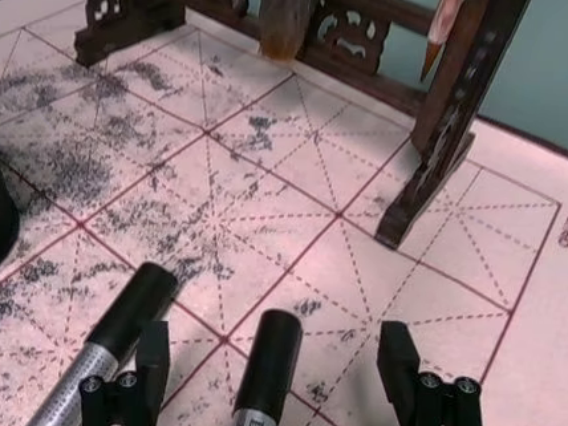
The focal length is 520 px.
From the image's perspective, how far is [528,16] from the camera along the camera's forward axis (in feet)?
1.088

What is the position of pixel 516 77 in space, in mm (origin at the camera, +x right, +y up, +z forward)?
(158, 92, 358)

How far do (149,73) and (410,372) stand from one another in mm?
294

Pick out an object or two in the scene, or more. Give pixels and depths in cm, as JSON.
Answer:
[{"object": "tall dark wooden brush rack", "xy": [360, 28], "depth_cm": 27.9}]

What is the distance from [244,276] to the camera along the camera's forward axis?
26.3 centimetres

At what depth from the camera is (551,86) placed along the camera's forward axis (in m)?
0.350

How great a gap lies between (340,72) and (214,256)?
12.7 centimetres

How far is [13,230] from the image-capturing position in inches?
10.12

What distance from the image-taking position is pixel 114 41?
37.3 cm

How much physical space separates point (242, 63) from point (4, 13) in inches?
7.98

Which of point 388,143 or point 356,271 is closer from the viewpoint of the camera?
point 356,271

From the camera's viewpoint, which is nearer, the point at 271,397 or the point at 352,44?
the point at 271,397

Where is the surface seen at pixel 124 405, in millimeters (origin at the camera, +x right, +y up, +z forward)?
(-40, -48, 133)

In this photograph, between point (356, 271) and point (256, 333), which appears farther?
point (356, 271)

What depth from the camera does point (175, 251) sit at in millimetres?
268

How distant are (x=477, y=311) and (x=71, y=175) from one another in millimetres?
229

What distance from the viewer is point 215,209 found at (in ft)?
0.952

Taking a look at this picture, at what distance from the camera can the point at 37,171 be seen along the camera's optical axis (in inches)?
11.42
